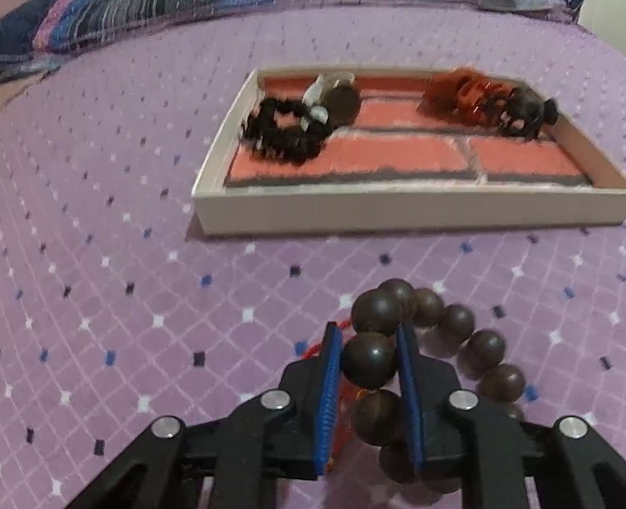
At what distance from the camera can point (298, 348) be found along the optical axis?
17.8 centimetres

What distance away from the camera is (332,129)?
0.324 meters

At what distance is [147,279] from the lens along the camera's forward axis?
21.5cm

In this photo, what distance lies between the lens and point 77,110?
0.461 m

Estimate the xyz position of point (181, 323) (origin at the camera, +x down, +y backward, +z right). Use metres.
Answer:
(0.038, -0.191, -0.074)

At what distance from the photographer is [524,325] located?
0.170m

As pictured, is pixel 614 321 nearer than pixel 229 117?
Yes

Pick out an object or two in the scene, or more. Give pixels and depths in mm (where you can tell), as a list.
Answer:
- brown bead bracelet (449, 351)
- purple bedspread (71, 262): 229 mm
- black scrunchie (281, 132): 283 mm
- orange scrunchie (455, 97): 319 mm

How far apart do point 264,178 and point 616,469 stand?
27.5 centimetres

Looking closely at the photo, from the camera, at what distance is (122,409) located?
0.505ft

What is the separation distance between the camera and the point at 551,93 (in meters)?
0.406

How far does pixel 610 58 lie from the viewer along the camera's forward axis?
613mm

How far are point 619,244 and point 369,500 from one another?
0.814 feet

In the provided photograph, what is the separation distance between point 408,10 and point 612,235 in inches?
35.48

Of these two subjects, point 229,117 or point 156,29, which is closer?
point 229,117

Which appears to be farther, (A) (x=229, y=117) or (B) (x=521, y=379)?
(A) (x=229, y=117)

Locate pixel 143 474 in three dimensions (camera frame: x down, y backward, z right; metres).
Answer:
(0.043, -0.057, -0.035)

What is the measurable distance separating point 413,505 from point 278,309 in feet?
0.392
